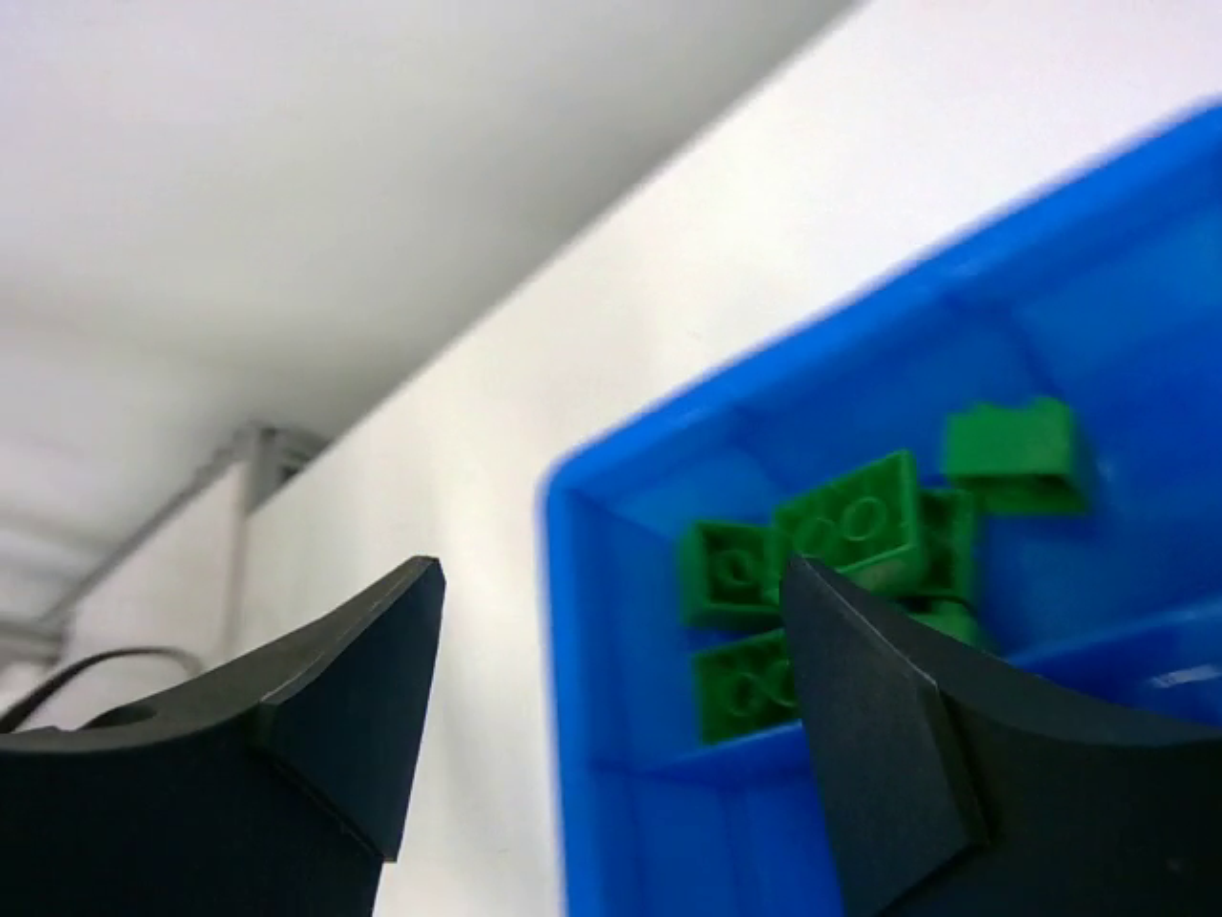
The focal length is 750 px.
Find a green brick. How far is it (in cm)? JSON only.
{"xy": [854, 524], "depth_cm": 21.4}
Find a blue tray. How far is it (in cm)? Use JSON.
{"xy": [1083, 300], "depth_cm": 18.8}
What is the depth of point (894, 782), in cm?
9.3
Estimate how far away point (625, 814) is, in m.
0.188
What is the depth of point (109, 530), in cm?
69.6
